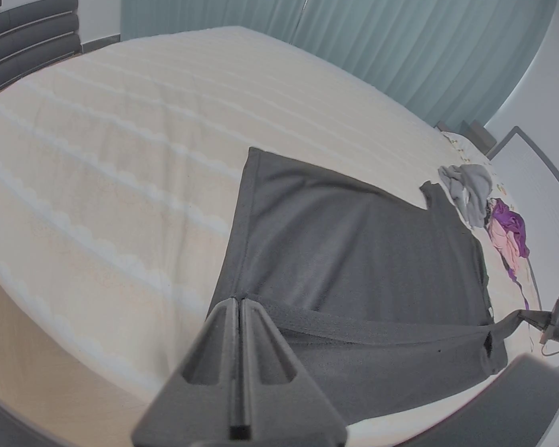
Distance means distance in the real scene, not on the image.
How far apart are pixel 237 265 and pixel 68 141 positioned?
262 mm

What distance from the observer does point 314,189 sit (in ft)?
0.93

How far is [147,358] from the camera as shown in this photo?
124 mm

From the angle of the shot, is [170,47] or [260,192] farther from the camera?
[170,47]

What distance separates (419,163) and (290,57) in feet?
2.12

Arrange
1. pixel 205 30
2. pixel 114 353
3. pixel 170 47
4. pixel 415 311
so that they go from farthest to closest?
pixel 205 30 > pixel 170 47 > pixel 415 311 > pixel 114 353

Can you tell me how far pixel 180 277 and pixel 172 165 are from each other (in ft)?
0.44

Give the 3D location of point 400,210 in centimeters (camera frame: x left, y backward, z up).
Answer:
(-21.8, -35.4, 1.9)

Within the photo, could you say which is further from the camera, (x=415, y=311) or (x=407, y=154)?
(x=407, y=154)

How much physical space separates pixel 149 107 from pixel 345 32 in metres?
1.52

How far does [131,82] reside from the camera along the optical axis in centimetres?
26.0

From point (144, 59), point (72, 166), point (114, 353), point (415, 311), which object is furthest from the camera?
point (144, 59)

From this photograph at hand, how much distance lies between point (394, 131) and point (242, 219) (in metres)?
0.66

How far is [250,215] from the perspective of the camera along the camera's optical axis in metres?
0.22

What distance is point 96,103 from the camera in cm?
20.4

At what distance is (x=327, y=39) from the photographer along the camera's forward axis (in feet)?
3.63

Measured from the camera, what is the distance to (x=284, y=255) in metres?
0.21

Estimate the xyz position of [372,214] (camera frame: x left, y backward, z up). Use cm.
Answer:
(-14.2, -30.9, 1.1)

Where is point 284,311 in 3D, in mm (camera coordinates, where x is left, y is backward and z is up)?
(-6, -168, -73)

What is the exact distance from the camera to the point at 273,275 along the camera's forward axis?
7.66 inches

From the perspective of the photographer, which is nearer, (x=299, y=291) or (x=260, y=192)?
(x=299, y=291)

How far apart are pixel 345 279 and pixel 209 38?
86.6cm

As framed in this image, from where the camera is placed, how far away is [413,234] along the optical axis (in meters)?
0.33
